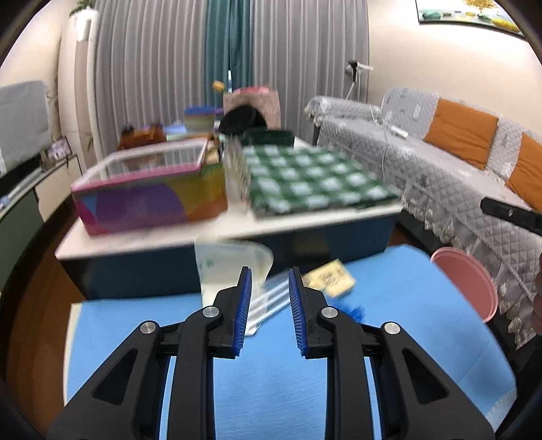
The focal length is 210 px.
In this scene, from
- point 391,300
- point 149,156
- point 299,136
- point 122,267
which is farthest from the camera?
point 299,136

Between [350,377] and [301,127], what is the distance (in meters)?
2.250

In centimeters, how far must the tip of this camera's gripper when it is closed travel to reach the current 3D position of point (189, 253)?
15.3

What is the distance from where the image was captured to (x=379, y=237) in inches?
13.21

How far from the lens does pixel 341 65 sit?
168.7cm

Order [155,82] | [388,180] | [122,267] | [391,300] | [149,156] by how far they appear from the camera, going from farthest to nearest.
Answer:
[155,82], [388,180], [149,156], [391,300], [122,267]

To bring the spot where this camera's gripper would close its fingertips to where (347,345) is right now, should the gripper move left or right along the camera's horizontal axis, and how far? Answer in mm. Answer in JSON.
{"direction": "right", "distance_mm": 26}

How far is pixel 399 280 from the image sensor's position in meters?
0.306

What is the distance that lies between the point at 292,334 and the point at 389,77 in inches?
91.88

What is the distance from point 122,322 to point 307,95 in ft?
7.343

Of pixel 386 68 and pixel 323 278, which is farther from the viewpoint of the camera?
pixel 386 68

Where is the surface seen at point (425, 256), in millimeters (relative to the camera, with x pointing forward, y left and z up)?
(353, -329, -76)

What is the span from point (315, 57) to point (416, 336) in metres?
2.325

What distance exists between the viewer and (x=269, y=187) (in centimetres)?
31.4

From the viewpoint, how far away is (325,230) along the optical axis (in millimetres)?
286

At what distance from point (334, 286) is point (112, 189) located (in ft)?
1.066

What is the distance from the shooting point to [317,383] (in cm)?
18.1

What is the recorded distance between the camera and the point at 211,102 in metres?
1.623

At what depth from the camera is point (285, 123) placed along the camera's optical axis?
1962 millimetres

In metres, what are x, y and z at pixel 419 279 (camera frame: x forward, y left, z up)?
(0.303, -0.273, -0.109)

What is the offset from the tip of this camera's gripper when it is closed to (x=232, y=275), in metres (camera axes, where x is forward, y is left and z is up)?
(0.139, 0.052, -0.038)

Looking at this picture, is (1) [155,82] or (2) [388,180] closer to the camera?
(2) [388,180]

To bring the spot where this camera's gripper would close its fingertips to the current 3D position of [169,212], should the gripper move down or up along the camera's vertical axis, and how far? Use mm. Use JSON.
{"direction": "up", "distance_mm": 46}

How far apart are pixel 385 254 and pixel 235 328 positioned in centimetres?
37.6

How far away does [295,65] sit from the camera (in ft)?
5.338

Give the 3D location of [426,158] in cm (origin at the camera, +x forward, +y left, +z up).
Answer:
(68.3, -66.3, 26.7)

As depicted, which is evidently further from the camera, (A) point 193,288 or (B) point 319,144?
(B) point 319,144
